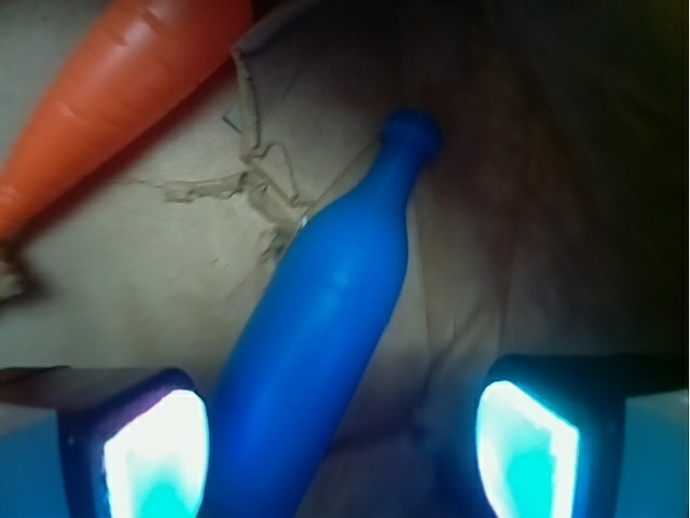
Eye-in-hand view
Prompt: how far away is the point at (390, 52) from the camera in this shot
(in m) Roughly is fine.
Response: 0.10 m.

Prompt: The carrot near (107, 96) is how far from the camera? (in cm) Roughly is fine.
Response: 8 cm, roughly.

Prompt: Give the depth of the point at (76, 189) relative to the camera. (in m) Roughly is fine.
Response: The camera is 0.09 m from the point at (76, 189).

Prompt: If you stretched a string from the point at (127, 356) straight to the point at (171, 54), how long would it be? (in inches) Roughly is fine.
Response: Somewhere around 3 in.

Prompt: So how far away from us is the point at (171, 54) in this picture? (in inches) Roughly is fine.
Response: 3 in from the camera.

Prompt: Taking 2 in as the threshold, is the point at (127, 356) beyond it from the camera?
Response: Yes

